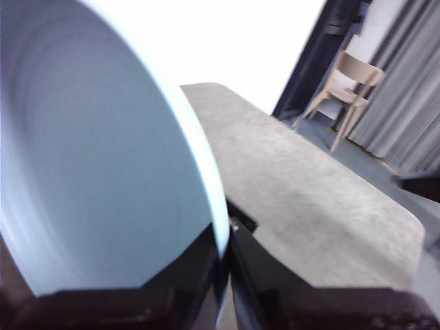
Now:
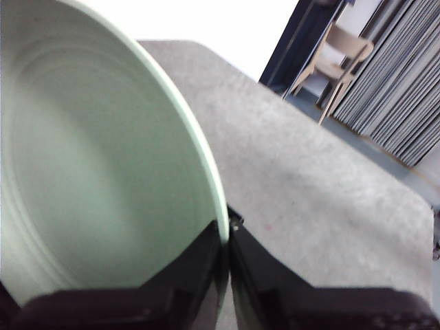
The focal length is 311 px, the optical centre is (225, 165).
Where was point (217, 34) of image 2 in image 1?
[236, 74]
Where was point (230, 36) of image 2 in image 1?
[247, 74]
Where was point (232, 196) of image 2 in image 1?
[250, 211]
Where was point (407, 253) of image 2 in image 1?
[394, 259]
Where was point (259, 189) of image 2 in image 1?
[271, 206]
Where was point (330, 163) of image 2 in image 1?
[331, 185]
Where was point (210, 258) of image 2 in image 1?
on the gripper
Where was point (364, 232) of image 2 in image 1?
[357, 241]
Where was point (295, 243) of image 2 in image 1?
[298, 247]
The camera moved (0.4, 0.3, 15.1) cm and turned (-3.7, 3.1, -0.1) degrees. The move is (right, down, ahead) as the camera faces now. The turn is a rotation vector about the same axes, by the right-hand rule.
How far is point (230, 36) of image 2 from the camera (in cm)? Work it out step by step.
Match in image 1: (247, 74)
Lens distortion: small
Corrected for the turn = (247, 74) rotated by (3.7, -3.1, 0.1) degrees = (231, 52)
Parallax in y = 52 − 36 = 16 px
Pixels from centre = 52 − 165 = -113 px
Depth = (focal length × move down − pixels from centre × move ahead) / parallax = (311 × 0.3 − (-113) × 15.1) / 16 = (93.3 − (-1706.3)) / 16 = 1799.6 / 16 = 112.5 cm
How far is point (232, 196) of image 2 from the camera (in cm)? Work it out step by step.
Match in image 1: (250, 211)
Lens distortion: small
Corrected for the turn = (250, 211) rotated by (3.7, -3.1, 0.1) degrees = (233, 191)
Parallax in y = 191 − 196 = -5 px, too small to triangulate
Depth by eye ≈ 47.5 cm
